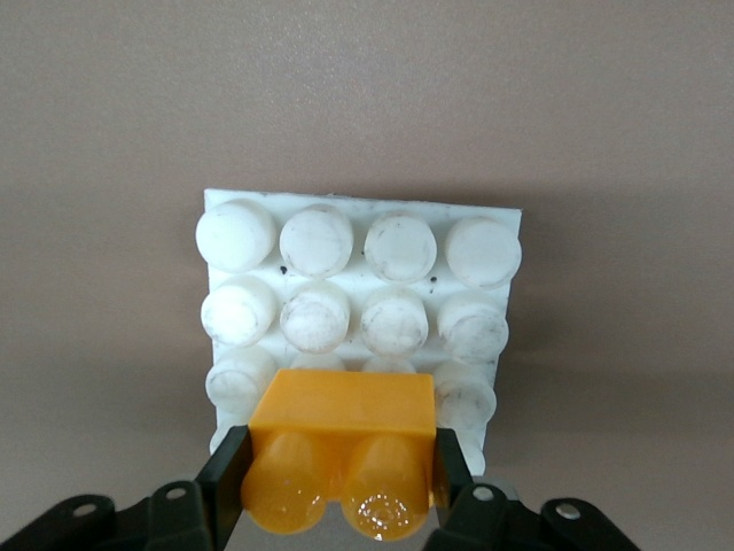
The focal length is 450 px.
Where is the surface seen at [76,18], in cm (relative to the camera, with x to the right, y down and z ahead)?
(-10.9, -9.7, 16.4)

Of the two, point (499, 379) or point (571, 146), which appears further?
point (499, 379)

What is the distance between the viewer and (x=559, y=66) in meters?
0.164

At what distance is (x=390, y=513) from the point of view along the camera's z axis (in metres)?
0.128

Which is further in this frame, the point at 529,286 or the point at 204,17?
the point at 529,286

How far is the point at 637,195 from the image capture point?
0.583 ft

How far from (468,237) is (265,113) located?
0.092 metres

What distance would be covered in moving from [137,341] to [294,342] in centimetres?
8.0

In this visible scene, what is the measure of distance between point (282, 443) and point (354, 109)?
0.123m

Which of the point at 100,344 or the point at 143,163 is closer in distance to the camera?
the point at 143,163

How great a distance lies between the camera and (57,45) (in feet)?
0.548

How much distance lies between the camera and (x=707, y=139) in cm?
17.1

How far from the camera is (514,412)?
0.690ft

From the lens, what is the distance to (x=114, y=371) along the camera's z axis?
0.684 ft

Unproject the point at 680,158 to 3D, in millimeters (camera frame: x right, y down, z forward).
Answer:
(122, -48, 174)

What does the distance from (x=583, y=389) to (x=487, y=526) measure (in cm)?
13.0

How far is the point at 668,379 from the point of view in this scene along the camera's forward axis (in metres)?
0.202

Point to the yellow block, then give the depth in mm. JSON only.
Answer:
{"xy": [344, 443], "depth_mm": 142}
